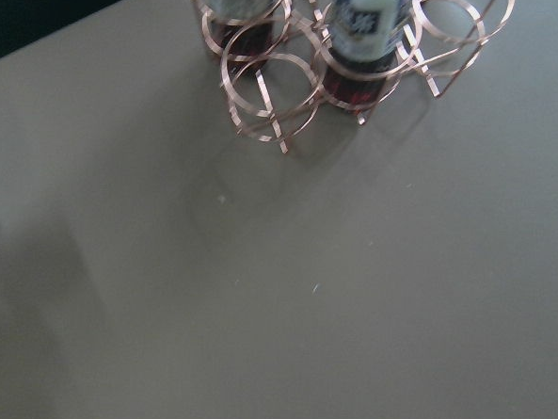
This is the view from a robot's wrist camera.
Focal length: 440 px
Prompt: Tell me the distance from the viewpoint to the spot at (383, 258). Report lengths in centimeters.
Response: The spot at (383, 258) is at a depth of 39.0 centimeters.

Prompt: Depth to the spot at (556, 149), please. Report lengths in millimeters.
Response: The camera is separated from the spot at (556, 149) by 414 millimeters.

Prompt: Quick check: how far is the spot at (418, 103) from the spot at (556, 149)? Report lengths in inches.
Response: Taking depth into account, the spot at (418, 103) and the spot at (556, 149) are 5.4 inches apart.

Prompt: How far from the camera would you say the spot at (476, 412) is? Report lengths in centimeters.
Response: In this image, the depth of the spot at (476, 412) is roughly 35.7 centimeters.

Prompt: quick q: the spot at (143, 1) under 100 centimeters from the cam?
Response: Yes.

